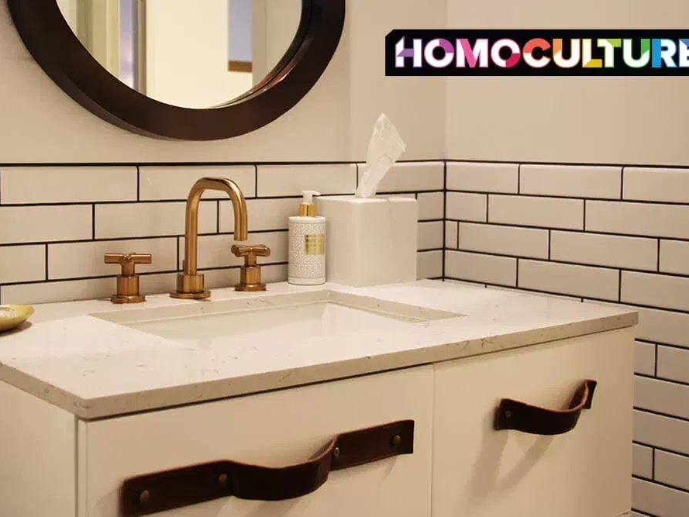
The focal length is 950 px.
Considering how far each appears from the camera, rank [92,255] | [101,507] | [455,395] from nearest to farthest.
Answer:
[101,507] < [455,395] < [92,255]

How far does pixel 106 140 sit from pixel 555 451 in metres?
0.91

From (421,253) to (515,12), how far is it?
566mm

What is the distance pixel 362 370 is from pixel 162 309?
1.62 ft

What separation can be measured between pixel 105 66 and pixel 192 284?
40 cm

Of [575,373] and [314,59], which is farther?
[314,59]

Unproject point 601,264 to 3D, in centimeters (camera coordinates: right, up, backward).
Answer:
(52, -1, -190)

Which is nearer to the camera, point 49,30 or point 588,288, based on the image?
point 49,30

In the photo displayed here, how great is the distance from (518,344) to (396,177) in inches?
29.0

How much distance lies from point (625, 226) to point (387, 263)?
47cm

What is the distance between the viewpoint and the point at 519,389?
1.43 m

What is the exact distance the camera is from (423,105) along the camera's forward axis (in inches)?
83.6

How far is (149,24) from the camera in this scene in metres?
1.64

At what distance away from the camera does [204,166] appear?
5.76ft

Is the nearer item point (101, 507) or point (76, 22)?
point (101, 507)

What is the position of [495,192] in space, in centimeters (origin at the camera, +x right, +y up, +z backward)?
(33, 15, -208)

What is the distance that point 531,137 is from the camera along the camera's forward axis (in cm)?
201

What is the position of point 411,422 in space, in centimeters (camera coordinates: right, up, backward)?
(9, -22, -128)

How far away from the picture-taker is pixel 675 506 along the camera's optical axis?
1.81m

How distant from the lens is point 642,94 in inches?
71.6

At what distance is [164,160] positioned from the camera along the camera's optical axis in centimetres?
171

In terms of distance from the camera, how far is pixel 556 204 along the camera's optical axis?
197cm

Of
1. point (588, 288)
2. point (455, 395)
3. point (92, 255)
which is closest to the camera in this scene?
point (455, 395)
